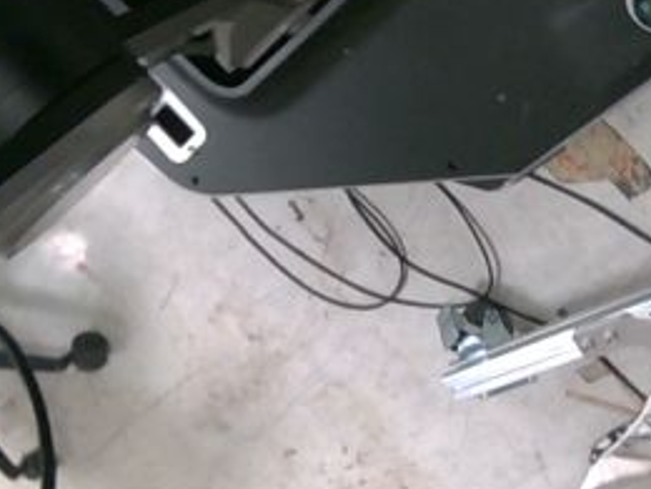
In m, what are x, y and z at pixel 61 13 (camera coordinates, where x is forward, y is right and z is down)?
(0.443, -0.116, -0.101)

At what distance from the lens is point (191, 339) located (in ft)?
5.695

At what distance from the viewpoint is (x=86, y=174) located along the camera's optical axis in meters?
0.445

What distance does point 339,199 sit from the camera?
4.683ft

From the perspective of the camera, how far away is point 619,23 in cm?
80.7

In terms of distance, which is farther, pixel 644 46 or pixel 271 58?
pixel 271 58

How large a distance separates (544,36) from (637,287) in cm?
55.2

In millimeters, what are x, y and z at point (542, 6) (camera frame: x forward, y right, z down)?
(822, 182, -197)

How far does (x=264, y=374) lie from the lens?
1701 millimetres

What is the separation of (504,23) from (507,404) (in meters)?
0.798

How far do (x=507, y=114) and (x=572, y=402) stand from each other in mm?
699

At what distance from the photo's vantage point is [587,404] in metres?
1.427

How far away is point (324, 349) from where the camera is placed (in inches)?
63.25

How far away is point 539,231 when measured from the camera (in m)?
1.300

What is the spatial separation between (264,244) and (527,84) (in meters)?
0.749

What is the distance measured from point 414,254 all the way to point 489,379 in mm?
231

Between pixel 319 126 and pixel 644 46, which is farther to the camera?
pixel 319 126

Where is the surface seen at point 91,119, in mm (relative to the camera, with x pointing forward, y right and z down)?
(424, -99, -52)

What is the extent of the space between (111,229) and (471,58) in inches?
38.20

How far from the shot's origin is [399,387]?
157.2 centimetres
